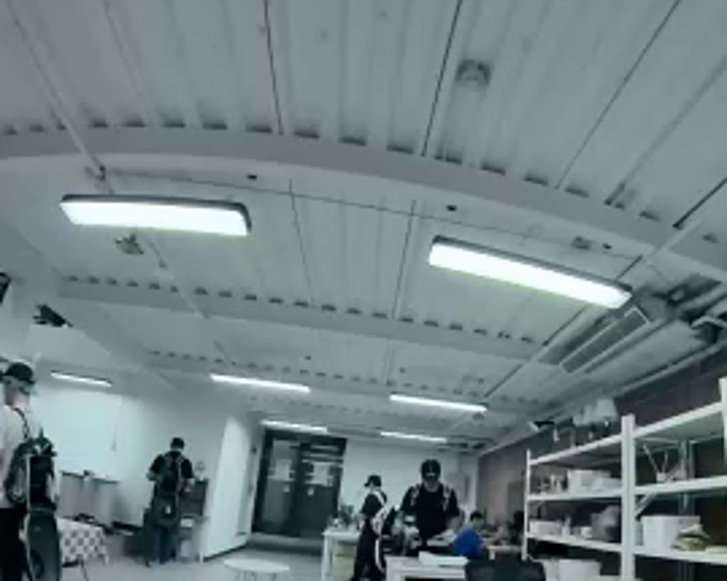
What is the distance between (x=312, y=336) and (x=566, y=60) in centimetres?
353.6

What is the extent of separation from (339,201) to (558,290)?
1403 mm

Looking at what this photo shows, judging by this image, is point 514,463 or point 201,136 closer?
point 201,136

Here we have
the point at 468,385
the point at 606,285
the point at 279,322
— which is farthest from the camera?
the point at 468,385

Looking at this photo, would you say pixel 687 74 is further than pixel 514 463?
No

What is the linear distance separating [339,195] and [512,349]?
2.273 m

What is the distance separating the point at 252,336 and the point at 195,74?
10.482 ft

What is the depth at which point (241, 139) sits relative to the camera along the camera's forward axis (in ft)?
7.229

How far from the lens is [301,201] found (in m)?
2.697

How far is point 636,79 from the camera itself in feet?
4.871

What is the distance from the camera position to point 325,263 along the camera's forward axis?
3275 millimetres

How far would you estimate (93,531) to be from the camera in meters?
3.098

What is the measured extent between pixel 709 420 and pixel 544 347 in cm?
184.2

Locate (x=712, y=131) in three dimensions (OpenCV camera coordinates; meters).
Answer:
(1.555, -0.868, 1.512)

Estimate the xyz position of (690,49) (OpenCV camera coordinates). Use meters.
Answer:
(1.210, -1.067, 1.279)

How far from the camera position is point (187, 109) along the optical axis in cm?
216.4

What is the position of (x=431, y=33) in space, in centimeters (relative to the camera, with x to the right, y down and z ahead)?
(22.8, -105.8, 161.3)

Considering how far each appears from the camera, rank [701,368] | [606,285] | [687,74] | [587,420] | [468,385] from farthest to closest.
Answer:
[468,385], [587,420], [701,368], [606,285], [687,74]

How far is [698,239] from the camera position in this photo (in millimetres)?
2049

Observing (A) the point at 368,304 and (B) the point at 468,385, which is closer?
(A) the point at 368,304

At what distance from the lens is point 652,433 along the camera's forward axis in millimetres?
2268

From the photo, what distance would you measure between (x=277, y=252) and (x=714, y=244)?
306.8 centimetres

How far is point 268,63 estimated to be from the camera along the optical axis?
1.873 meters
